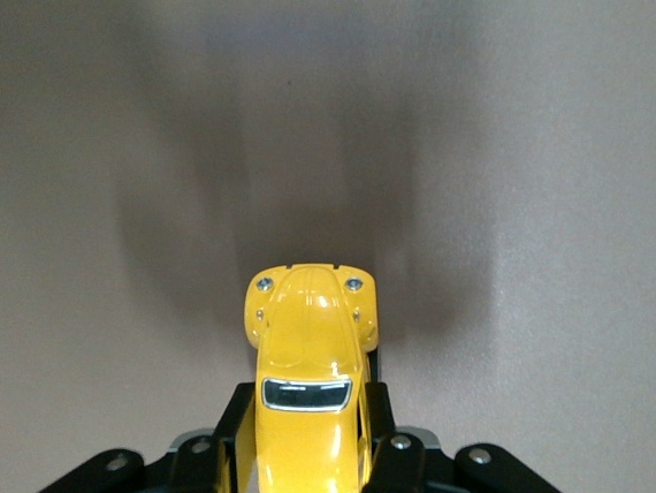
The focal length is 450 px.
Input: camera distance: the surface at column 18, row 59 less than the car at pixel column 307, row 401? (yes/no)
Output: no
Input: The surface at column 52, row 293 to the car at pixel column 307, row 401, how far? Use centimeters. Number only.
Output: 11.7
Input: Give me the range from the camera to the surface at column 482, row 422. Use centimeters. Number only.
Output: 16.4
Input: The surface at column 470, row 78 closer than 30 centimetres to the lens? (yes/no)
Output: yes
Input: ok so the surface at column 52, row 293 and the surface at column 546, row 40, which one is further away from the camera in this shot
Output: surface at column 52, row 293
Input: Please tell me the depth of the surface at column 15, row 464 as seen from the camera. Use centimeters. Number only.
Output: 20.1
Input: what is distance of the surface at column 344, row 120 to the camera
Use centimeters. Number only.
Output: 15.2
